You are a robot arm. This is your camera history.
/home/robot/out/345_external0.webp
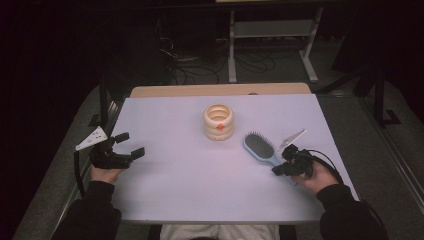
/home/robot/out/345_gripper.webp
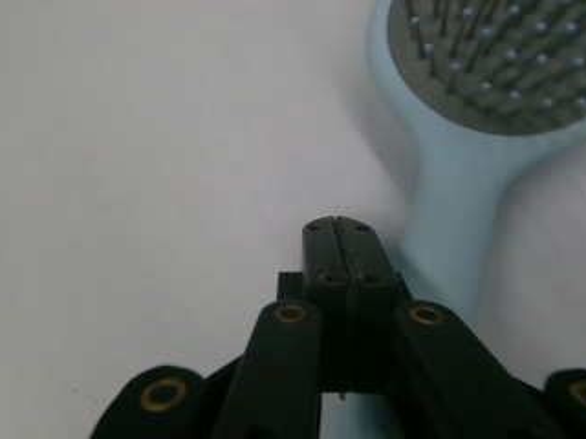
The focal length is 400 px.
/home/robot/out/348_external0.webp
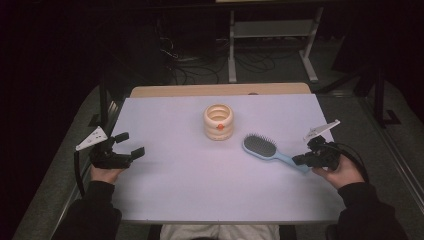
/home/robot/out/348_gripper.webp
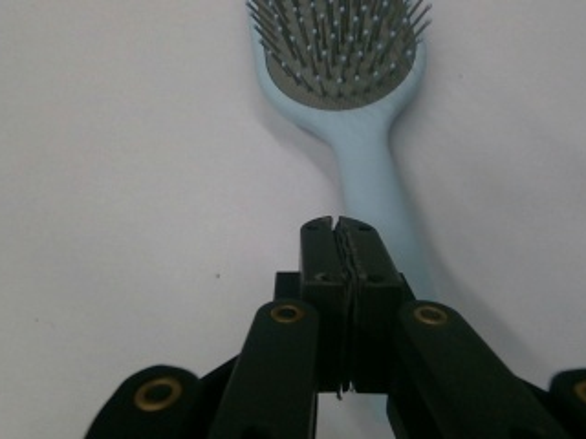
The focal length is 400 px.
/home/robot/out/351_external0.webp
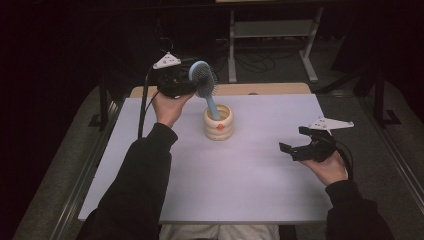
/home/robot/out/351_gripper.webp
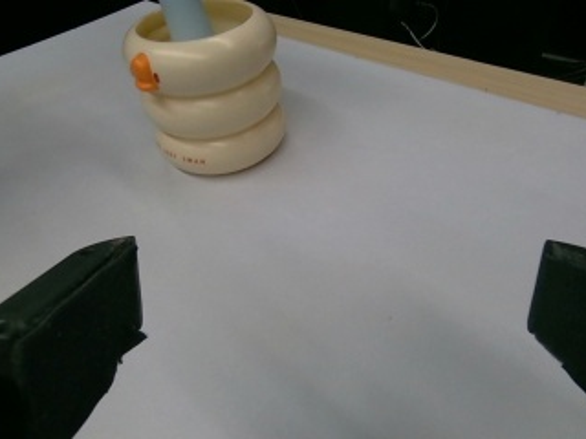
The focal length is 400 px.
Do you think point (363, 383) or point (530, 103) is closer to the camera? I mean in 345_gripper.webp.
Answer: The nearer one is point (363, 383).
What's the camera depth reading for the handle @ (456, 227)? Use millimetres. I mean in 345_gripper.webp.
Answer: Close to 84 millimetres.
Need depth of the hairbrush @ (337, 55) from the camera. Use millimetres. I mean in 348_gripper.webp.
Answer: Roughly 149 millimetres from the viewpoint.
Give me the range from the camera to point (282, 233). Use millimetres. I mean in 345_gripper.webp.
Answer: The depth is 123 millimetres.
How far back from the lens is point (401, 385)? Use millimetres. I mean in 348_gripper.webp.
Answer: 65 millimetres.
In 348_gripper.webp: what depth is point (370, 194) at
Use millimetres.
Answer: Estimated at 137 millimetres.
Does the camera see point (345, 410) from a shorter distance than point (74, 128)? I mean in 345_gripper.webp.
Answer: yes
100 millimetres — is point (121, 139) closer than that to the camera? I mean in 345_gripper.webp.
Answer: no
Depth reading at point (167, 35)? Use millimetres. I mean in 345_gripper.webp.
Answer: Maybe 144 millimetres.
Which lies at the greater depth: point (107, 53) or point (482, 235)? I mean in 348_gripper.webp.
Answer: Probably point (107, 53).
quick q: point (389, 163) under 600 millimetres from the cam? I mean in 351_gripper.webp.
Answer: yes
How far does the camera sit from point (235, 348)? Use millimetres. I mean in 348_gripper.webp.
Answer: Roughly 150 millimetres.
